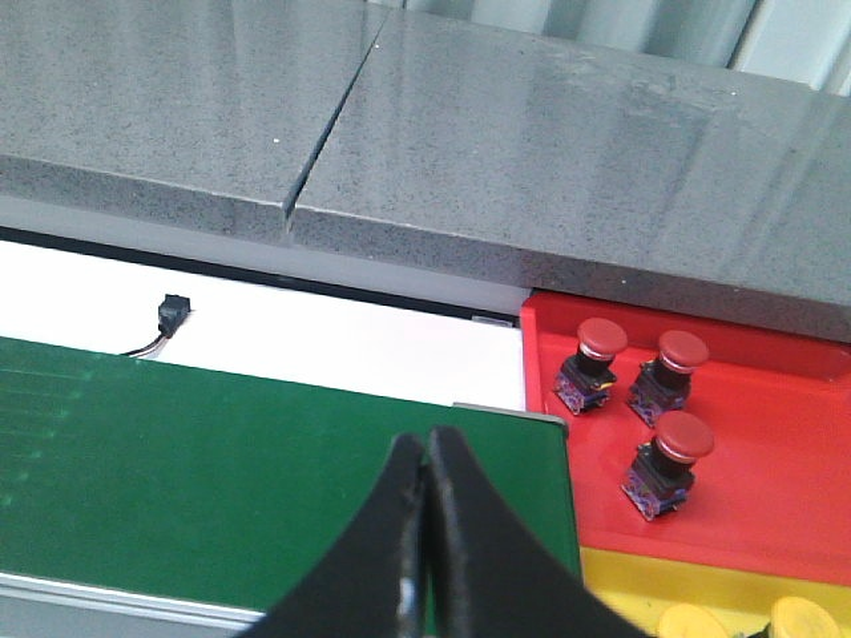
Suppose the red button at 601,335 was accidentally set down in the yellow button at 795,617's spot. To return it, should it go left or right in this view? Left.
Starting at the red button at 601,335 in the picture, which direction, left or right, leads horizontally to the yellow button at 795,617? Right.
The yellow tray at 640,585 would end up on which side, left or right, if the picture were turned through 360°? Right.
